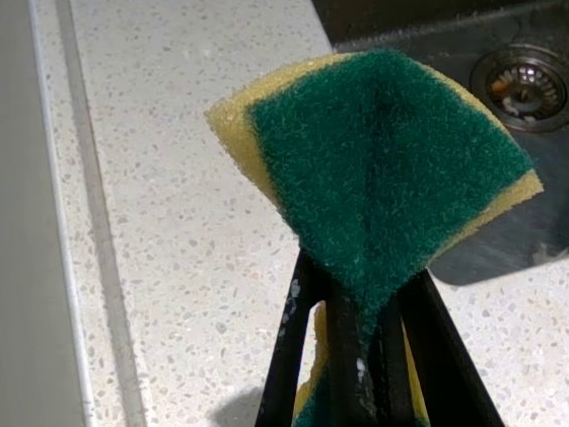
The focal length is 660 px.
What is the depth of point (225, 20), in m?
0.429
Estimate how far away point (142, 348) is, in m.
0.324
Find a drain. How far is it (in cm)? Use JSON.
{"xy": [525, 85], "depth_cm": 69.8}
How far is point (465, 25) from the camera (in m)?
0.728
